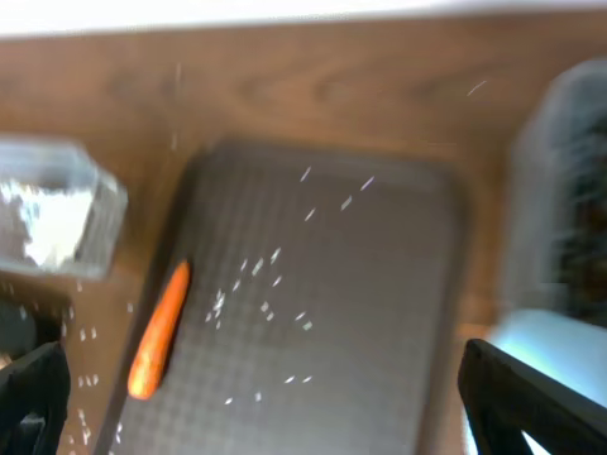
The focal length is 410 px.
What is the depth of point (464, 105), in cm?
40.9
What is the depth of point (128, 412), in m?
0.41
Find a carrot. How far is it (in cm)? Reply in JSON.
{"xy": [151, 355], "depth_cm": 39.9}
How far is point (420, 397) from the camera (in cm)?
34.2
